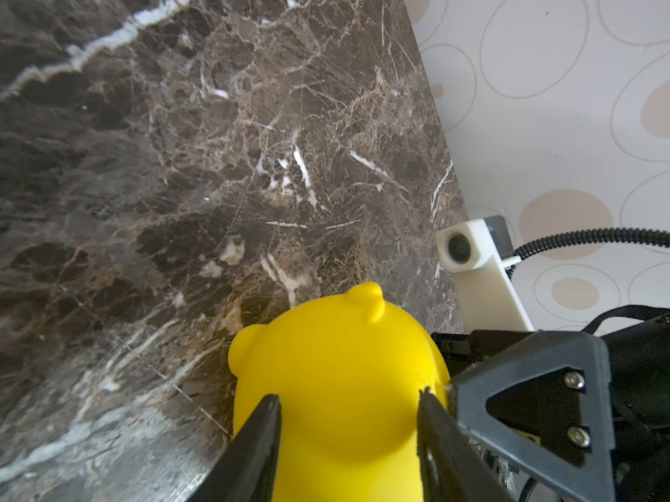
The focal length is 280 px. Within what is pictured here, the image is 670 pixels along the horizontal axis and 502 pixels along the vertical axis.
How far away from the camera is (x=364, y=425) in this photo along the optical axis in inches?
3.92

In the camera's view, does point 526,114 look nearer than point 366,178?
No

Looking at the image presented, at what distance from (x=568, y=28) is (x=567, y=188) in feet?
0.56

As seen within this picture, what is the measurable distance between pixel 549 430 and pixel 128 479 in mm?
186

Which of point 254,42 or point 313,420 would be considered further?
point 254,42

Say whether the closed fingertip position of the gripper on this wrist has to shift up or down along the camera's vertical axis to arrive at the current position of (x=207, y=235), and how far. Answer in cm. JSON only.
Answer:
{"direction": "up", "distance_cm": 5.8}

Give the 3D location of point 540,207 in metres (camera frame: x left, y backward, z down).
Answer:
(-0.292, -0.387, -0.058)

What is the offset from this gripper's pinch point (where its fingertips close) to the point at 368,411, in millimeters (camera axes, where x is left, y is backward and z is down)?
(-8, -6, 4)

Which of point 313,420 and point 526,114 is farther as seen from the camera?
point 526,114

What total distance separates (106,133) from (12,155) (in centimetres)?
3.0

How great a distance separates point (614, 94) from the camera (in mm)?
290

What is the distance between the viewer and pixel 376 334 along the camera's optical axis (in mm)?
115

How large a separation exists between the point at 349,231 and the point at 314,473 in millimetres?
153

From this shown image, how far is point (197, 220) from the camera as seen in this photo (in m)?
0.15

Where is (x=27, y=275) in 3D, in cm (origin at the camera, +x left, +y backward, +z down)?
(11.2, -10.7, 0.8)

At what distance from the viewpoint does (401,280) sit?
26.5 centimetres

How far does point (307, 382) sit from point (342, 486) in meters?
0.03

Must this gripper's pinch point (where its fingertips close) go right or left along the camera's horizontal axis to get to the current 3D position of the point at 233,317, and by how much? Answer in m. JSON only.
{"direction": "left", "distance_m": 0.059}

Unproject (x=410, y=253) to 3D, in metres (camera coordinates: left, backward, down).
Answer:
(-0.076, -0.280, 0.003)

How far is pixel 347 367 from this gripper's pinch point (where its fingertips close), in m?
0.01

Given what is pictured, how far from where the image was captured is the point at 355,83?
23.9 centimetres

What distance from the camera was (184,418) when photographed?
0.452 ft

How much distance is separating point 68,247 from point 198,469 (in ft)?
0.36

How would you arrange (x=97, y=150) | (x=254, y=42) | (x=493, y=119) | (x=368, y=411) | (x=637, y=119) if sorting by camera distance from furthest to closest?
1. (x=493, y=119)
2. (x=637, y=119)
3. (x=254, y=42)
4. (x=97, y=150)
5. (x=368, y=411)

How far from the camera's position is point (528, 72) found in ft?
1.06

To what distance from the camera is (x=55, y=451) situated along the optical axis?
0.11m

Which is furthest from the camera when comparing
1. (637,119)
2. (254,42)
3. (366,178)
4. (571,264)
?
(571,264)
